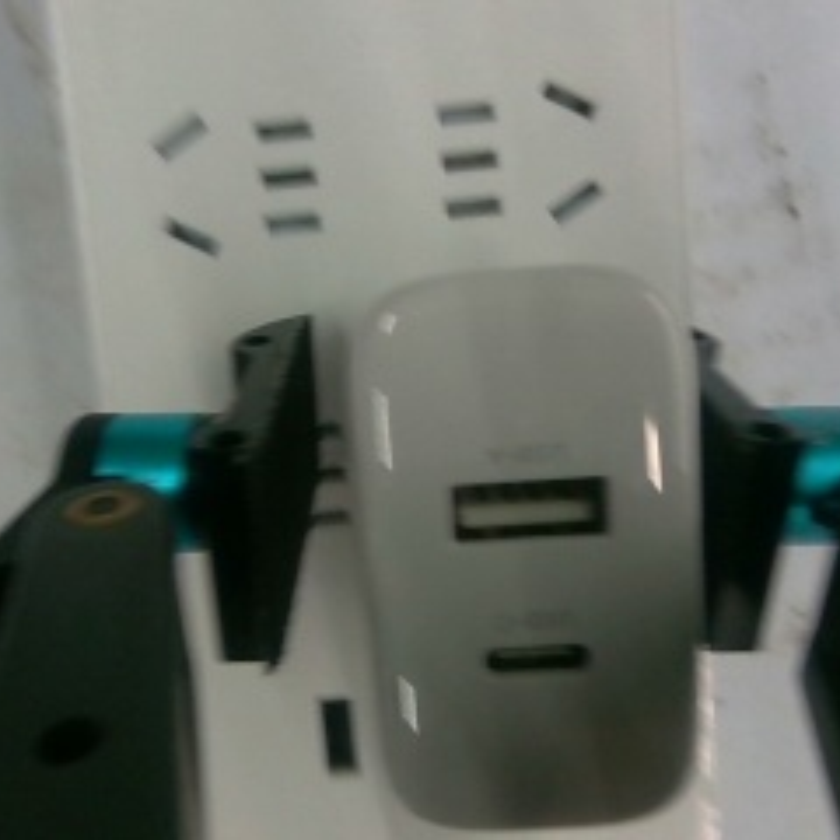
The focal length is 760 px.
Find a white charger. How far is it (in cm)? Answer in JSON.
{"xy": [519, 526], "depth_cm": 7.9}
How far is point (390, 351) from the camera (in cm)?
7.9
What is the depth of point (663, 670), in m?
0.082
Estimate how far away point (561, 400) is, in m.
0.078
